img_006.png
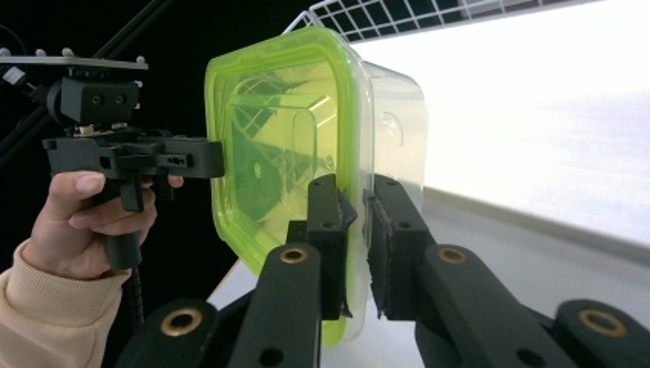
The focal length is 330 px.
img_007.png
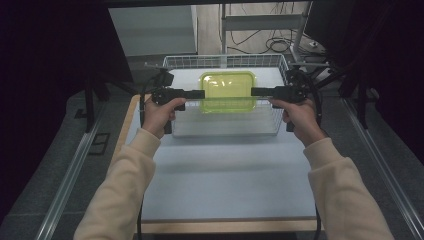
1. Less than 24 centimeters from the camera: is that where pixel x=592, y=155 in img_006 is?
no
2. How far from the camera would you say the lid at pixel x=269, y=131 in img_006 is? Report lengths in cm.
19.7 centimeters
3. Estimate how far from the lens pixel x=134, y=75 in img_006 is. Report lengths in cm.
26.4 centimeters
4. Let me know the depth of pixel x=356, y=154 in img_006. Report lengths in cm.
9.9 centimeters
